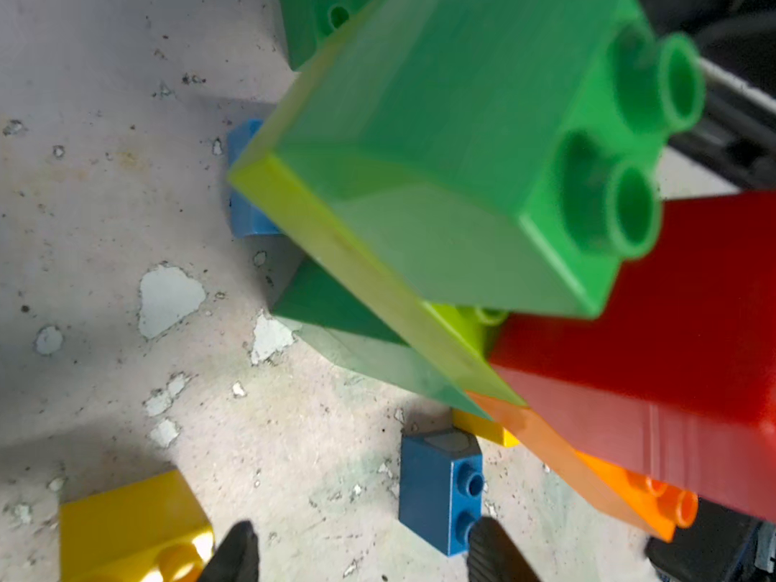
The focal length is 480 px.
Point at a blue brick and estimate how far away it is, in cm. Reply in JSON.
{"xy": [440, 459], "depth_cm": 17.1}
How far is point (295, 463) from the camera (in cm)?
16.5
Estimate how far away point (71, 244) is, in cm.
13.0
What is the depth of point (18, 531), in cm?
12.3
